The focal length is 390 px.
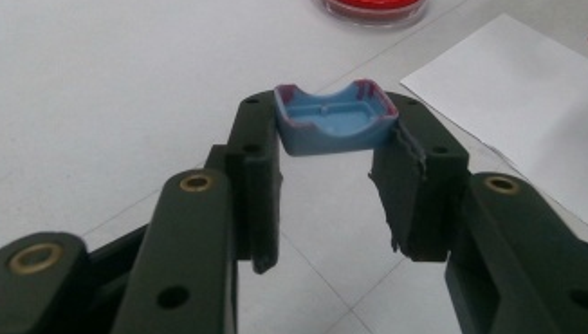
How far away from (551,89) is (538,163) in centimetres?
5.7

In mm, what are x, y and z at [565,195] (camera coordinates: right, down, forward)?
(124, 13, 176)

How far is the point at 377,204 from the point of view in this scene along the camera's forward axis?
173mm

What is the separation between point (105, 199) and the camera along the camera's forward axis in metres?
0.17

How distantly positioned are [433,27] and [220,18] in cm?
13.5

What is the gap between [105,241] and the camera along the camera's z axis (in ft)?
0.53

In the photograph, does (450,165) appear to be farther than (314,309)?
No

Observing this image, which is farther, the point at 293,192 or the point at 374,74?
the point at 374,74

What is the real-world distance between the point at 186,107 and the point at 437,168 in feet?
0.52

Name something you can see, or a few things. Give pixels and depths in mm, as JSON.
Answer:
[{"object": "small blue plastic cap", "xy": [334, 116], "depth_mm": 82}]

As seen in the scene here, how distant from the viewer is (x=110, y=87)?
21.1cm

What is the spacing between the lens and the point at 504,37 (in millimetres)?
241

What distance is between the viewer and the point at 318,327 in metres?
0.14

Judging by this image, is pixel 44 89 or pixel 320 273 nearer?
pixel 320 273

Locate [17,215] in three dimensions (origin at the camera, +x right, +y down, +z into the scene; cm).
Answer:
(-11.7, 2.1, 16.7)

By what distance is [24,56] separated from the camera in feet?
0.73

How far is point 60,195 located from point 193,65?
0.10 metres

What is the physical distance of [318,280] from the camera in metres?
0.15
